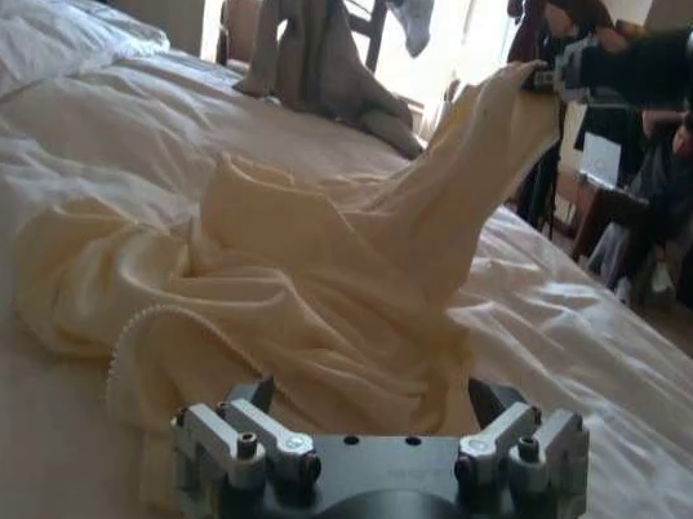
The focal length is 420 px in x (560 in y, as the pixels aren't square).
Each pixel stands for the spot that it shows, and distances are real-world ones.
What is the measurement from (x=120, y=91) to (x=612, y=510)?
901mm

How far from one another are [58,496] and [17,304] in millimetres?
151

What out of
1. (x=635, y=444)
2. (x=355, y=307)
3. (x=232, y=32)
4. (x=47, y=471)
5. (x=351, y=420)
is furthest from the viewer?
(x=232, y=32)

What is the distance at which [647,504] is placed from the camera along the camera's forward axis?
1.077 ft

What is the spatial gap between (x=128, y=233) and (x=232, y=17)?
3.564 metres

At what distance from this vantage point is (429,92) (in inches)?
191.73

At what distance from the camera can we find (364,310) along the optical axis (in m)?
0.361

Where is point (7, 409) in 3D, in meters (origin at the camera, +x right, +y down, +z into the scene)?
(-0.188, 0.063, 0.235)

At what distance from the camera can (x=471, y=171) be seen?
41.0 cm

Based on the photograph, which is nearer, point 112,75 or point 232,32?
point 112,75

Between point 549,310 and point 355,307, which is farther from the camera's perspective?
point 549,310

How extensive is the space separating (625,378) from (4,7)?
115.0cm

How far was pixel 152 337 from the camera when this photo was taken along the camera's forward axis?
0.782ft

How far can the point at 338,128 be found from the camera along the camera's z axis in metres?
1.295

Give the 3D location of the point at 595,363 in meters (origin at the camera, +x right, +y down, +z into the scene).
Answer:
(0.310, 0.097, 0.515)

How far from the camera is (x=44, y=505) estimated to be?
20.1cm

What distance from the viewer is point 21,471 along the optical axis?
0.209m

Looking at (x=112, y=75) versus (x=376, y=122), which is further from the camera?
(x=376, y=122)

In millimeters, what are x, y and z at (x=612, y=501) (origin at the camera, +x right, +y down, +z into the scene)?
(205, 140, 320)

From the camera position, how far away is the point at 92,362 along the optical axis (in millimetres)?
283

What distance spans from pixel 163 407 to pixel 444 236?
0.280 m

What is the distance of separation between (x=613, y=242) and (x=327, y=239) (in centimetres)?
367.1

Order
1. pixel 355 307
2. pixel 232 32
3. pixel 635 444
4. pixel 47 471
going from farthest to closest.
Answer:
1. pixel 232 32
2. pixel 635 444
3. pixel 355 307
4. pixel 47 471
